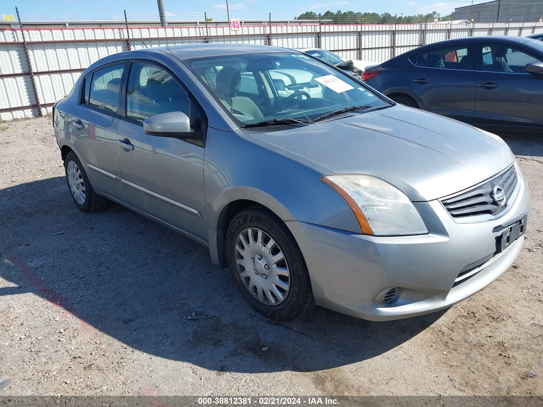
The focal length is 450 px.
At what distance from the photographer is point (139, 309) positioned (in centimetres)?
312

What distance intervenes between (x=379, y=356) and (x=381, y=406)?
40 centimetres

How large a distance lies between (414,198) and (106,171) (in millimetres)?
2936

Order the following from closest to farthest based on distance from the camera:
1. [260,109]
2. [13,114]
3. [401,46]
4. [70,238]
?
1. [260,109]
2. [70,238]
3. [13,114]
4. [401,46]

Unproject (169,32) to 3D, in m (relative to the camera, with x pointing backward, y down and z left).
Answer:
(-16.00, -6.14, 3.64)

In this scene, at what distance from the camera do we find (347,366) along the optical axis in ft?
8.21

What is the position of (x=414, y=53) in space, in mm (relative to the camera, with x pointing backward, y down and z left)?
(-7453, -2498, -2389)

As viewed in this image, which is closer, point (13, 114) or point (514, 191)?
point (514, 191)

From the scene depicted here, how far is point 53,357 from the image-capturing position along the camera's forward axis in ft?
8.77

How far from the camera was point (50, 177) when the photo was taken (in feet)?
21.3

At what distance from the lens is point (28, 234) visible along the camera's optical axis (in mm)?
4535

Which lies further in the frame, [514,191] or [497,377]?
[514,191]

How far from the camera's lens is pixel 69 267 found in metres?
3.78

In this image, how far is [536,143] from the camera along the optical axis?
22.3ft

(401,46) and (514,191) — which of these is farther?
(401,46)

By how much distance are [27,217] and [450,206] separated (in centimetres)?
452

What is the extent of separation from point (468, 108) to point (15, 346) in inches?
261

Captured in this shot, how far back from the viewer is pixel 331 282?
2420mm

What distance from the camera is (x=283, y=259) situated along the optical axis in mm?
2674

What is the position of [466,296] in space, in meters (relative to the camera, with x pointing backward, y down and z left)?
(-2.46, 0.51, -1.07)

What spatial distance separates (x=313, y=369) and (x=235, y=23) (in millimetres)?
17943

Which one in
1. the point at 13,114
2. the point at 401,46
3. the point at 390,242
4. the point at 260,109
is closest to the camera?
the point at 390,242

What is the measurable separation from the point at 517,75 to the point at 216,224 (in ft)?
18.3
